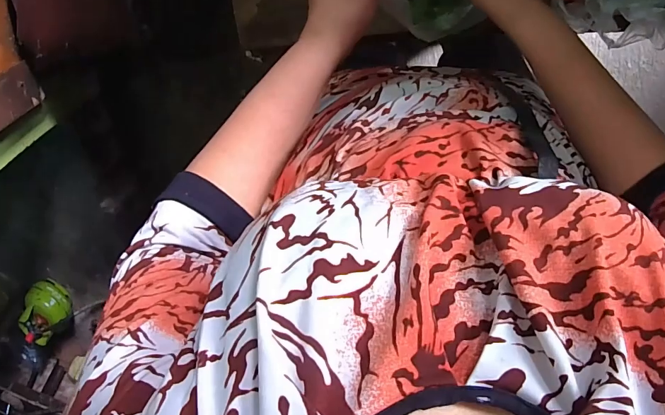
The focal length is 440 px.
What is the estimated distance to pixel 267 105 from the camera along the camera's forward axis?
0.36 metres

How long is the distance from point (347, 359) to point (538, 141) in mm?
217

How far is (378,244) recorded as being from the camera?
203 millimetres

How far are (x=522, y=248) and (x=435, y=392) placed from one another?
0.08 m

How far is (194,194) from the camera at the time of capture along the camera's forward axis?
1.147ft

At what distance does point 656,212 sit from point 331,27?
0.33 m

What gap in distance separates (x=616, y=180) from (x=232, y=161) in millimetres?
325

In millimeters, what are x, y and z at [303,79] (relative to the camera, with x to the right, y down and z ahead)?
(-27, -111, 371)

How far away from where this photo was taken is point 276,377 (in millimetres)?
159

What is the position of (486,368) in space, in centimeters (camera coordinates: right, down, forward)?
(6.1, 7.0, 16.7)

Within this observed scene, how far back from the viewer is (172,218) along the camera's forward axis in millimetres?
343

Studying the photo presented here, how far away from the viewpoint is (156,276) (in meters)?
0.29

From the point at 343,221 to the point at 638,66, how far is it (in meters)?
1.42

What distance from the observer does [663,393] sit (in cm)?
13.2

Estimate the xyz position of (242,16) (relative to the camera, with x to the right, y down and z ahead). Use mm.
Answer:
(-131, -256, 551)

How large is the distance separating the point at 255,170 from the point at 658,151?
0.35m

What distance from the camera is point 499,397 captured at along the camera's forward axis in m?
0.16

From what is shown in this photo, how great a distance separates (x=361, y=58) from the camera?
1.12 meters
